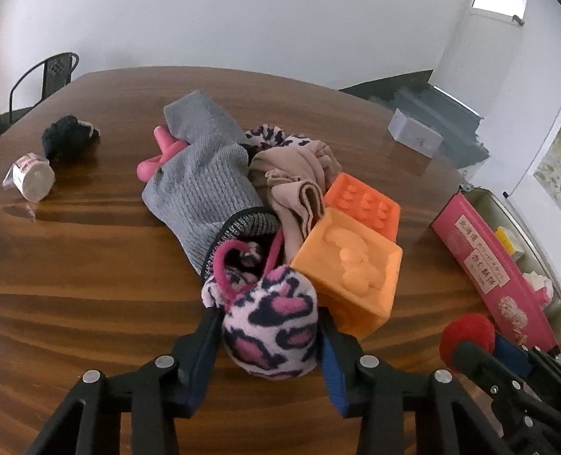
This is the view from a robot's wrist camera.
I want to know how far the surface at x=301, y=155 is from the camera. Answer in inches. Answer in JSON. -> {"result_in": 6.9}
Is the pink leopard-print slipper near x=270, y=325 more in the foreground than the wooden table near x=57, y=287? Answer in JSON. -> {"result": true}
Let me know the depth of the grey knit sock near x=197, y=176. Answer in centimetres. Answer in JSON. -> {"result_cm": 14.5}
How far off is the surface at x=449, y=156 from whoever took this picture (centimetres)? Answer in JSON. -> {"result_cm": 122.1}
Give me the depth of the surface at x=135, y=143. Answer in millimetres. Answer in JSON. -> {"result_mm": 242}
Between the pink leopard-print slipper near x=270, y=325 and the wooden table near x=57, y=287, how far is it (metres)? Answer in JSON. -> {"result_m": 0.142}
